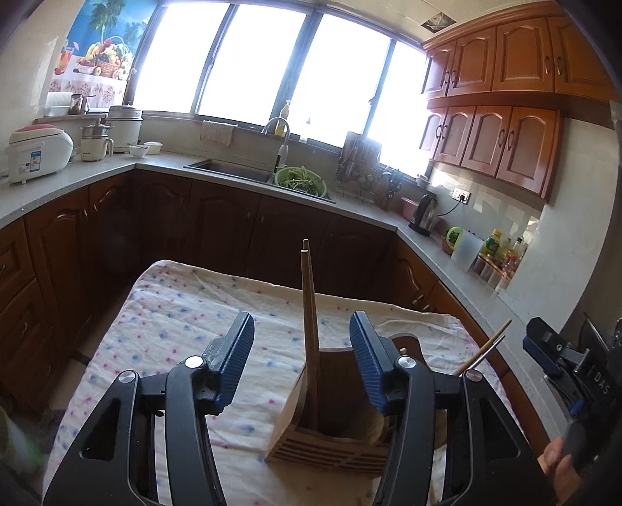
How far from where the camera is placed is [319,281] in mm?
1328

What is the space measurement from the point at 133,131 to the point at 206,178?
73.3cm

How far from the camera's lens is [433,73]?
3.782 feet

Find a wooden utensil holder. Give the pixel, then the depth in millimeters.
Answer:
[331, 455], 159 millimeters

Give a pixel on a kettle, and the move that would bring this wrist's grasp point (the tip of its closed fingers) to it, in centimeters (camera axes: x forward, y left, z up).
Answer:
(425, 212), offset (109.1, -72.3, 28.0)

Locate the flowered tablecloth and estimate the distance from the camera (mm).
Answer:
(175, 318), 341 mm

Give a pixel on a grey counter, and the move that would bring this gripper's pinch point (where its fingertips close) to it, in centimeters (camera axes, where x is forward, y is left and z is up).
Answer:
[116,171], offset (69.0, 84.4, 42.2)

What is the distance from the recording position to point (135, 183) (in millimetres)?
1016

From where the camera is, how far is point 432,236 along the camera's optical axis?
4.300 feet

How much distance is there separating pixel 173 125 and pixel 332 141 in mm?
1196

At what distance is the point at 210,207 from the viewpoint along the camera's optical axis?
111.3 cm

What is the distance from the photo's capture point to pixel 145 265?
1.24 metres

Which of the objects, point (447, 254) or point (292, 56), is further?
point (292, 56)

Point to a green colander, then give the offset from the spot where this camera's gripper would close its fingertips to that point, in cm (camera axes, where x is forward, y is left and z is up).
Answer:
(299, 180), offset (121.1, -0.2, 46.4)

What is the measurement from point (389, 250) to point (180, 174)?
1142 millimetres

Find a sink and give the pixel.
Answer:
[229,169]

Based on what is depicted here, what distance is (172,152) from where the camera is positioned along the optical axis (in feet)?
4.63

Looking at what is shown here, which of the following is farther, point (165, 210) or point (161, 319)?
point (165, 210)

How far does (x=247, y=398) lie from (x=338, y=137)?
1.78 metres

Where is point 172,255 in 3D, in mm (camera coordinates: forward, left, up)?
(1215, 710, 2)

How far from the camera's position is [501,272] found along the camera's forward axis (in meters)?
0.79

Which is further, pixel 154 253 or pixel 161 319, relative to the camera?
pixel 154 253

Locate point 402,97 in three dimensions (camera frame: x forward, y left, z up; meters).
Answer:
(1.509, -0.839, 1.281)
